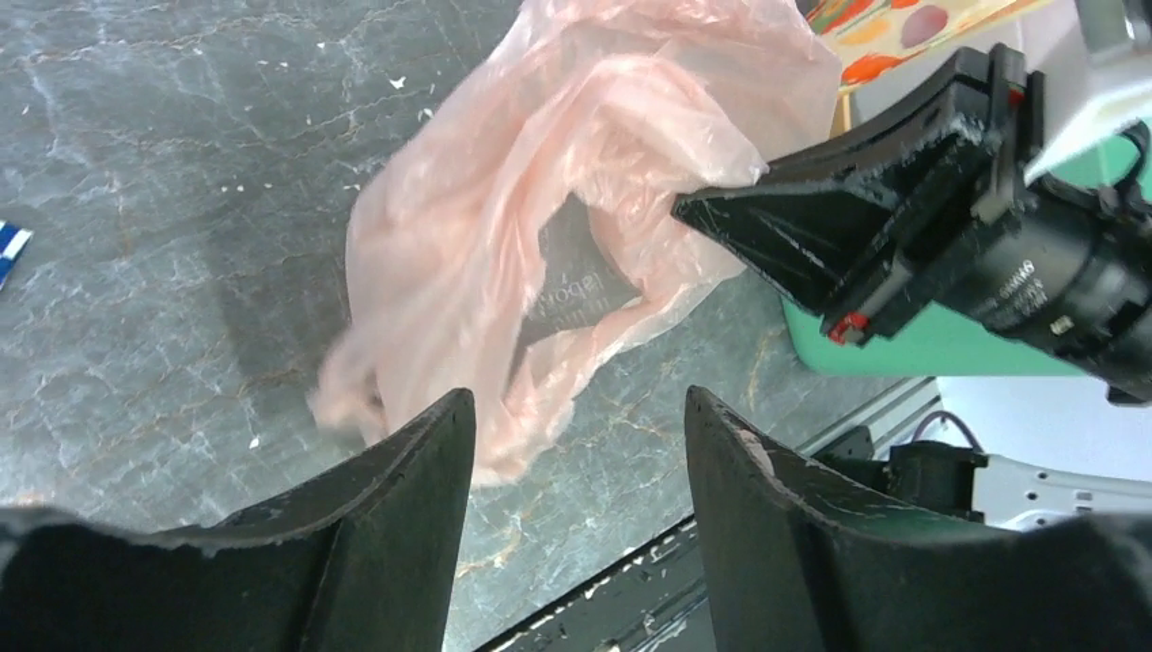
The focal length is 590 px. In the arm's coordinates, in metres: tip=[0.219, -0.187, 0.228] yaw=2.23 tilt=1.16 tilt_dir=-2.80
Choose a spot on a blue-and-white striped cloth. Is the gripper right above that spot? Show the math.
Blue-and-white striped cloth: at (14, 237)
Where the gripper would land: (349, 418)
Gap right in the picture: about -0.143 m
Gap up in the picture: about 0.074 m
Picture right, in the arm's axes = (cos(yaw), sin(yaw)) = (cos(2.23), sin(2.23)) = (-0.612, 0.790)
Picture up, in the arm's axes = (-sin(yaw), cos(yaw)) = (-0.790, -0.612)
Move = gap right * picture right + gap up * picture up = -0.143 * (-0.612, 0.790) + 0.074 * (-0.790, -0.612) = (0.029, -0.158) m
Goal = tip + move = (0.219, -0.187) + (0.029, -0.158) = (0.248, -0.345) m
Distance to move = sqrt(0.029^2 + (-0.158)^2) = 0.161 m
Lined up (within 0.02 m)? 0.161 >= 0.02, so no
